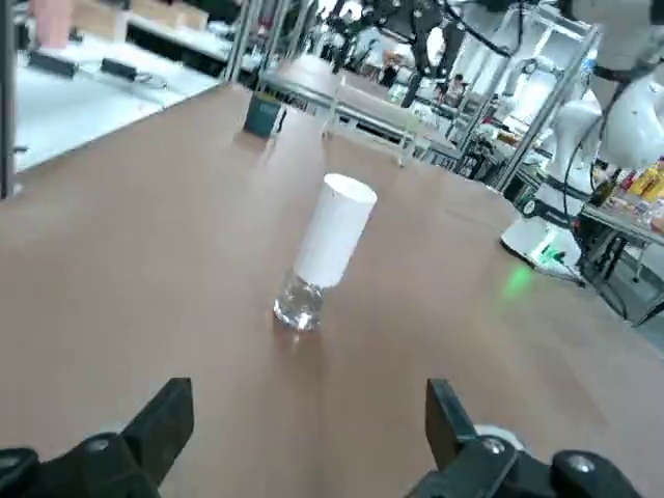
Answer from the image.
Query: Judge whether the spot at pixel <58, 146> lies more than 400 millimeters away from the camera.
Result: yes
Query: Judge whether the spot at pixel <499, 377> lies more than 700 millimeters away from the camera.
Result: no
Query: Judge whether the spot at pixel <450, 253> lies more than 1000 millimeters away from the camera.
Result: no
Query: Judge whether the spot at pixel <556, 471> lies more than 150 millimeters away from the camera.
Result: no
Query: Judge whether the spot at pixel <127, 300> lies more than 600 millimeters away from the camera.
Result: no
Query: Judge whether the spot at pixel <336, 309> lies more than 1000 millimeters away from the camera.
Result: no
